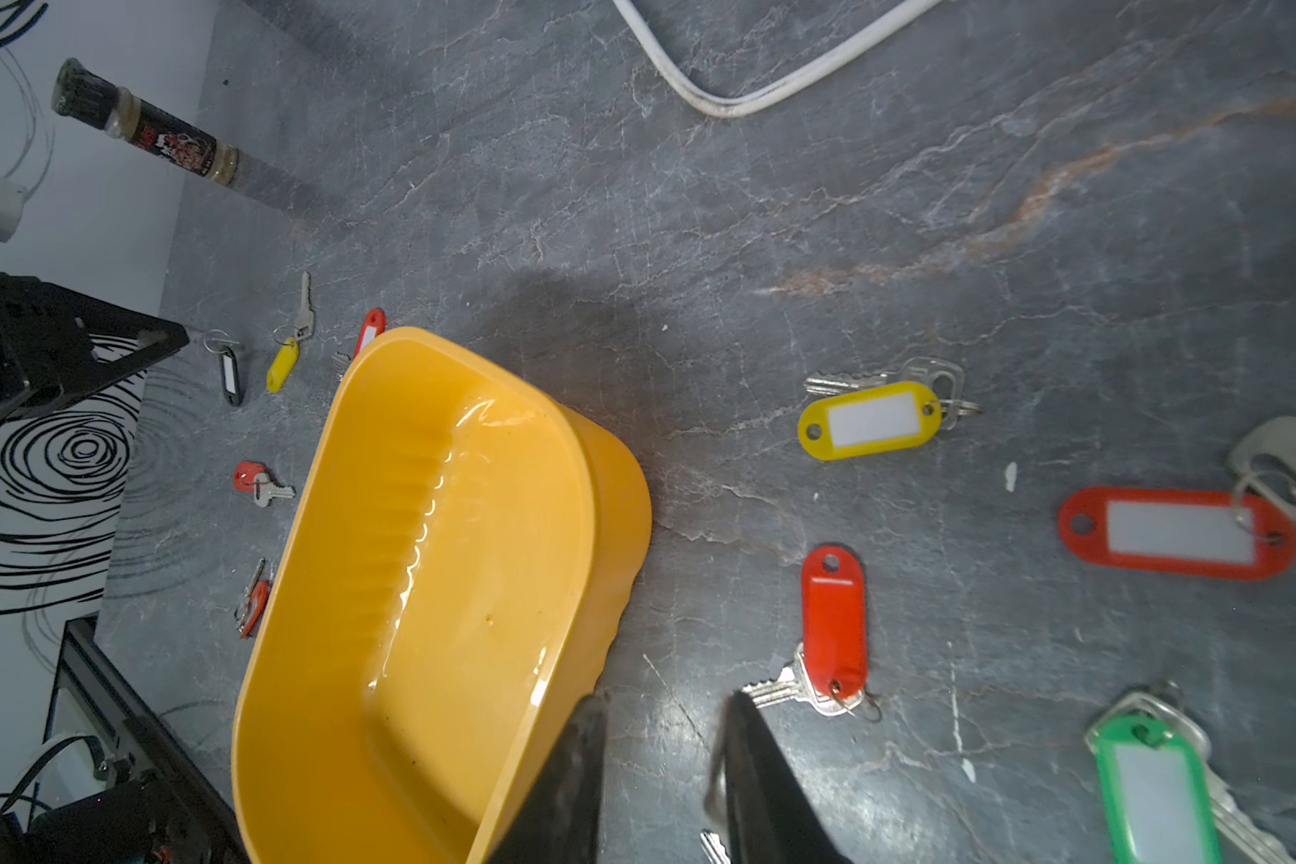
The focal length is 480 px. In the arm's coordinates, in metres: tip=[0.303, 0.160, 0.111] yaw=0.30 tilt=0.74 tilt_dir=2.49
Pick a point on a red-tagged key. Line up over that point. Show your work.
Red-tagged key: at (833, 574)
Going straight down, the gripper lands at: (794, 602)
Offset right in the image ≈ 0.015 m
Offset up in the image ≈ 0.011 m
Image right, in the arm's axes = (cos(yaw), sin(yaw)) = (cos(0.30), sin(0.30)) = (0.955, 0.296)
Image up, in the arm's axes = (-sin(yaw), cos(yaw)) = (-0.296, 0.955)
Move = offset right * image right + offset up * image up = 0.015 * (0.955, 0.296) + 0.011 * (-0.296, 0.955) = (0.011, 0.015) m
New position = tip + move = (0.303, 0.160) + (0.011, 0.015) = (0.314, 0.175) m
Distance to move = sqrt(0.011^2 + 0.015^2) = 0.019 m
Lined up before moving (within 0.02 m)? 0.019 < 0.02, so yes
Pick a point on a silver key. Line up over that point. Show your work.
Silver key: at (305, 319)
Going straight down, the gripper lands at: (794, 602)
Offset right in the image ≈ -0.370 m
Offset up in the image ≈ 0.161 m
Image right, in the arm's axes = (cos(yaw), sin(yaw)) = (cos(0.30), sin(0.30)) = (0.955, 0.296)
Image up, in the arm's axes = (-sin(yaw), cos(yaw)) = (-0.296, 0.955)
Move = offset right * image right + offset up * image up = -0.370 * (0.955, 0.296) + 0.161 * (-0.296, 0.955) = (-0.401, 0.044) m
New position = tip + move = (0.303, 0.160) + (-0.401, 0.044) = (-0.098, 0.204) m
Distance to move = sqrt((-0.401)^2 + 0.044^2) = 0.403 m
Lined up before moving (within 0.02 m)? 0.403 >= 0.02, so no
